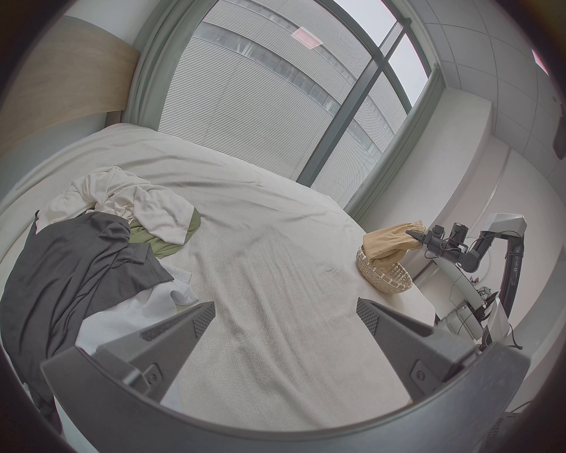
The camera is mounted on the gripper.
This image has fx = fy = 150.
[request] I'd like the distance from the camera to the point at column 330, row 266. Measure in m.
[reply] approx. 0.483 m
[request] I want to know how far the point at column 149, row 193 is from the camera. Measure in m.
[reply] approx. 0.261 m
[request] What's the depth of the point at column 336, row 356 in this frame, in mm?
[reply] approx. 235 mm
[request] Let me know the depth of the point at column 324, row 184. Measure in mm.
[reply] approx. 1555 mm
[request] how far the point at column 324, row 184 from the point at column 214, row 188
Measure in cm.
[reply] approx. 129.3 cm
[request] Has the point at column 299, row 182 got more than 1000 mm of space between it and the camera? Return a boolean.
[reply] true
